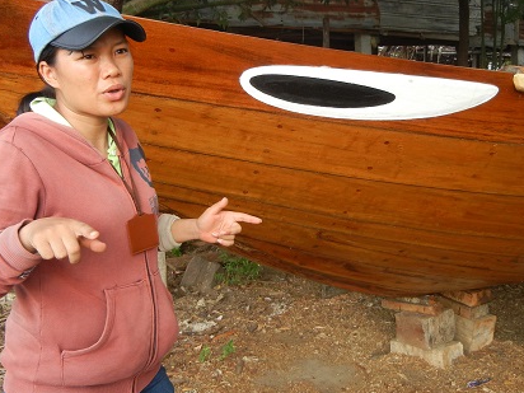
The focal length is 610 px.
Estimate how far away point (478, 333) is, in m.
3.508
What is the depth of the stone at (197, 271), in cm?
446.5
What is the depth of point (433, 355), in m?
3.360
